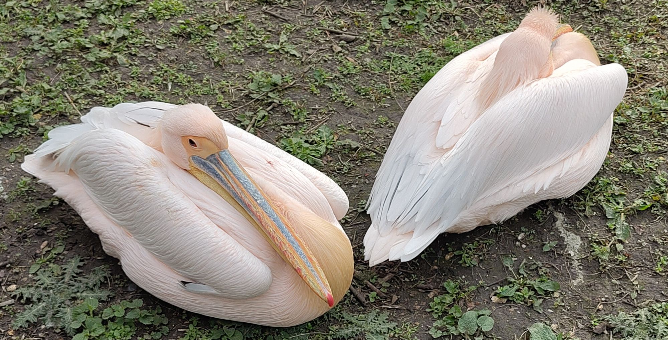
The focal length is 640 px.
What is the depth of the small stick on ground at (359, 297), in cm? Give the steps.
Opposite edges: (350, 285), (366, 304)
Actual span ≈ 12.5 cm
Apparent span = √((366 − 350)² + (304 − 285)²) = 25 px
Depth = focal length × actual span / apparent span = 640 × 12.5 / 25 = 320.0 cm
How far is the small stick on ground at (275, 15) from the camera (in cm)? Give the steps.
Opposite edges: (261, 9), (290, 21)
Actual span ≈ 22.9 cm
Apparent span = √((290 − 261)² + (21 − 9)²) = 31 px
Depth = focal length × actual span / apparent span = 640 × 22.9 / 31 = 472.8 cm
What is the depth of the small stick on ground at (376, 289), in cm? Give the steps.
Opposite edges: (364, 281), (387, 298)
Actual span ≈ 14.5 cm
Apparent span = √((387 − 364)² + (298 − 281)²) = 29 px
Depth = focal length × actual span / apparent span = 640 × 14.5 / 29 = 320.0 cm
